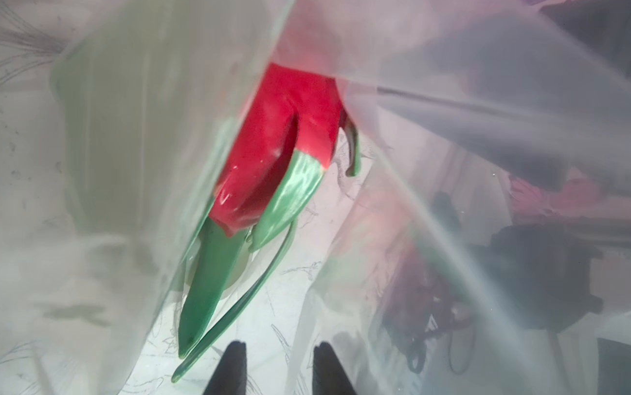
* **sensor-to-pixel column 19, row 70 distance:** 14.6 centimeters.
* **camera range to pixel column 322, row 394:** 7.9 centimeters.
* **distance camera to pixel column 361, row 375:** 34.7 centimeters.
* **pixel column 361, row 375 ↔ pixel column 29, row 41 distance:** 36.4 centimeters.
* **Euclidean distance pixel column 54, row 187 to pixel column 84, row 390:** 10.3 centimeters.
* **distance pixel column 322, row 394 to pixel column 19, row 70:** 19.2 centimeters.
